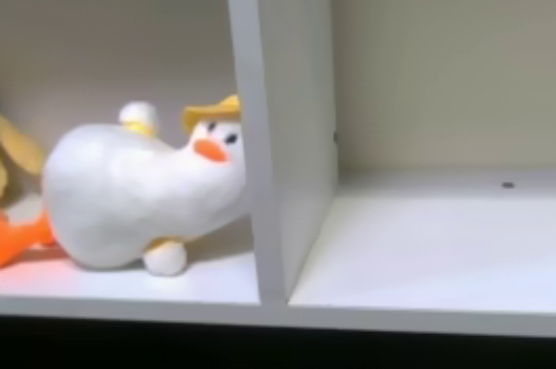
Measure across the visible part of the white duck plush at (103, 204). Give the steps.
True size ~ 7.1 cm
Opposite edges: (98, 127), (108, 267)
Size in the image = sqrt((108 - 98)**2 + (267 - 127)**2) = 140 px
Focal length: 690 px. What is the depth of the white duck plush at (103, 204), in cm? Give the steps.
Distance from the camera = focal length * true size / size in the image = 690 * 7.1 / 140 = 35.0 cm
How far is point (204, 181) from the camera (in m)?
0.329
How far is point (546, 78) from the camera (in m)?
0.431
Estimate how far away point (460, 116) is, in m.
0.450
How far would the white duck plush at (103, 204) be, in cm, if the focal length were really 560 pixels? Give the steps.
Distance from the camera = focal length * true size / size in the image = 560 * 7.1 / 140 = 28.4 cm
